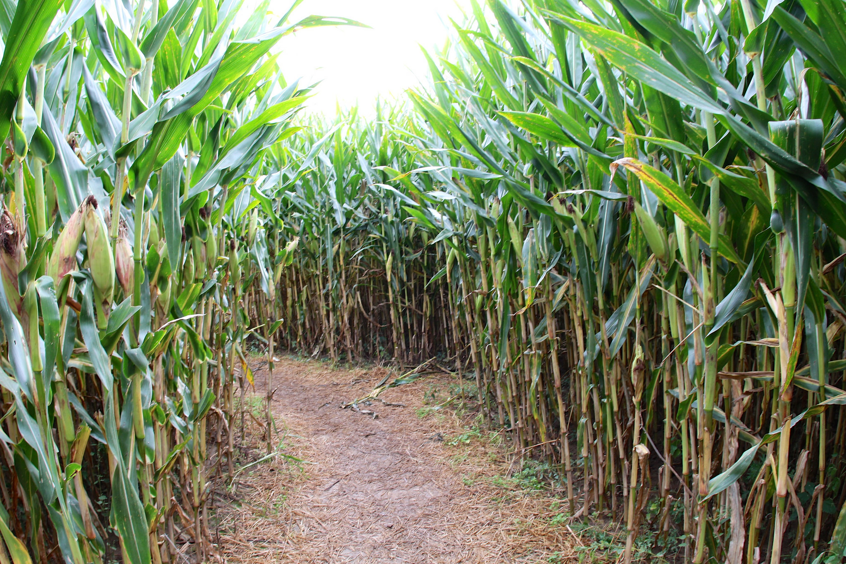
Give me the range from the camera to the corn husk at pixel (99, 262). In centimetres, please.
124.9 cm
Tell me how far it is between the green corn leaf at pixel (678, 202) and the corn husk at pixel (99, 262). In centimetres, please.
128.3 cm
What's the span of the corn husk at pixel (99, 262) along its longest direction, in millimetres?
280 mm
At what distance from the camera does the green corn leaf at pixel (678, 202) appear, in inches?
51.0 in
